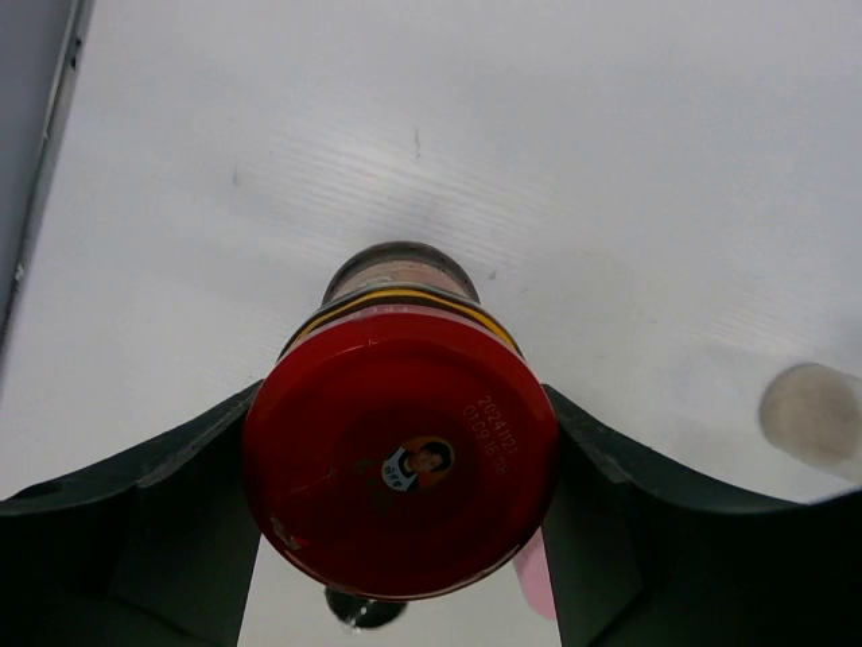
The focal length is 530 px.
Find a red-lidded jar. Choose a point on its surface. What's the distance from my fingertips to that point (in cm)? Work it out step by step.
Where the fingertips would meet: pixel (405, 392), depth ≈ 14.9 cm
Red-lidded jar: pixel (399, 438), depth ≈ 10.5 cm
Forward = object depth − fingertip depth = 10.5 − 14.9 = -4.4 cm
Right of the fingertips ≈ 0.0 cm
Down from the fingertips ≈ 0.4 cm
Total distance = √(forward² + right² + down²) = √((-4.4)² + 0.0² + 0.4²) = 4.4 cm
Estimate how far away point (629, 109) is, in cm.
30.0
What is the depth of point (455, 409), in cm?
10.4
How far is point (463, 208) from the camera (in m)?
0.307
